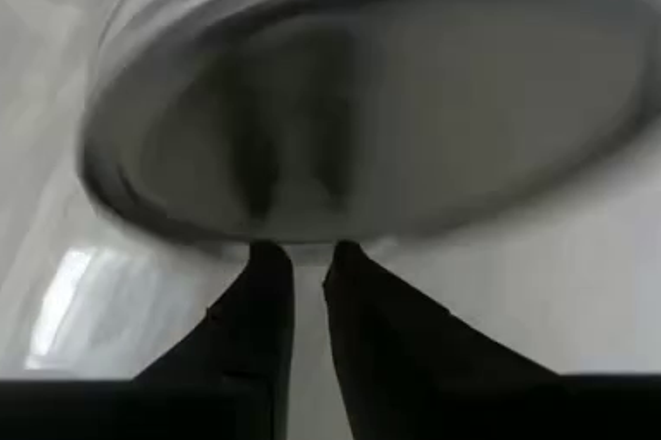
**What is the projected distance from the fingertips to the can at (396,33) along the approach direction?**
Approx. 0.01 meters

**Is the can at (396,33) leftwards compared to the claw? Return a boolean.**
False

